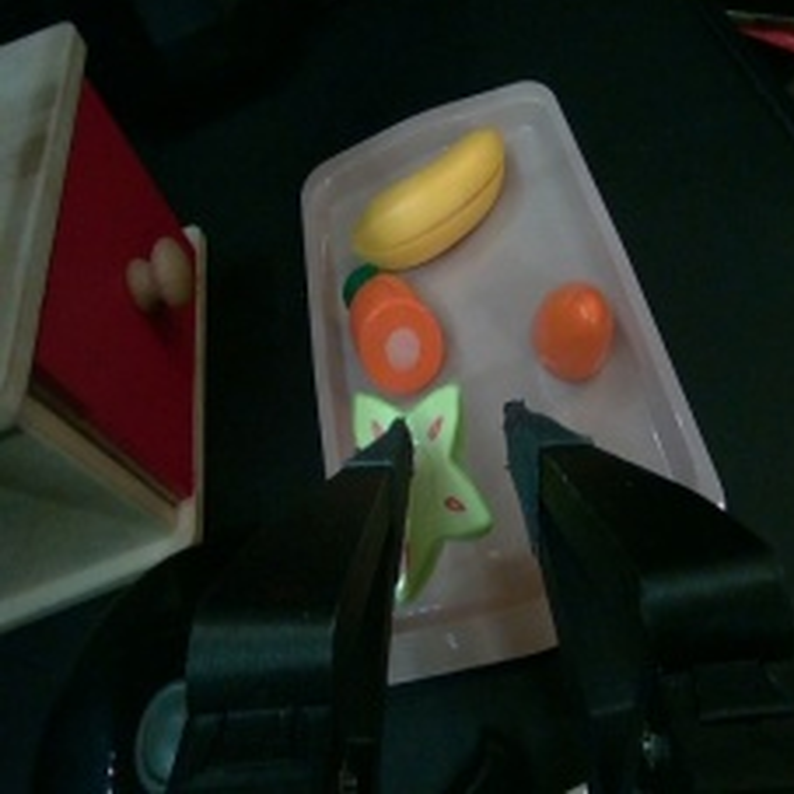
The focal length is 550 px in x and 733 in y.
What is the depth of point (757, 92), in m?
0.29
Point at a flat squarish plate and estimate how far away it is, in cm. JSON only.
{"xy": [624, 288], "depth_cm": 24.2}
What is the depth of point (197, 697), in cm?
6.9
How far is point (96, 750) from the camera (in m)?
0.18
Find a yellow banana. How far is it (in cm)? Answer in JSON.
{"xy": [428, 204], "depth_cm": 26.1}
